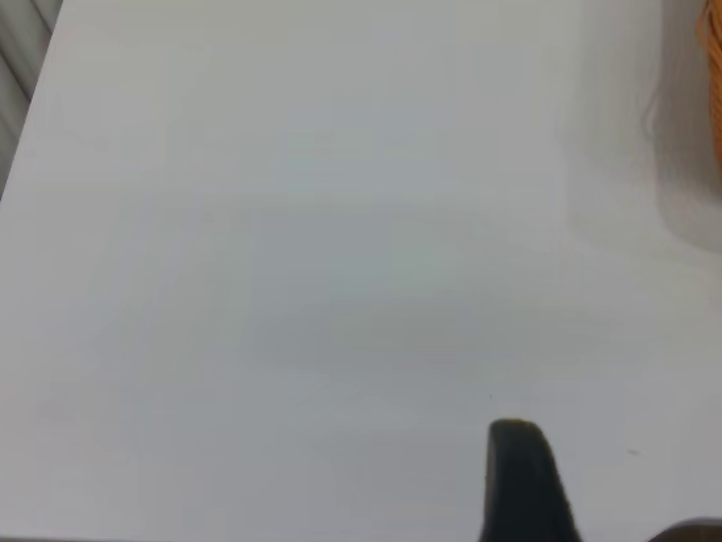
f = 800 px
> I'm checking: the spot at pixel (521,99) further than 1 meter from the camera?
Nope.
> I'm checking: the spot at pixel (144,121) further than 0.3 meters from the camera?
Yep.
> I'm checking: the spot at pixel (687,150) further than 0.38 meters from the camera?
Yep.
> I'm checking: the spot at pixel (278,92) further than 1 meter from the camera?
Nope.
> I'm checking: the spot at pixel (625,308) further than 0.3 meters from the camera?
Yep.
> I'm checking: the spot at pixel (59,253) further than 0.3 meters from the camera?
Yep.
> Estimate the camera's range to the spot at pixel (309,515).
The distance between the lens and the spot at pixel (309,515) is 0.468 meters.
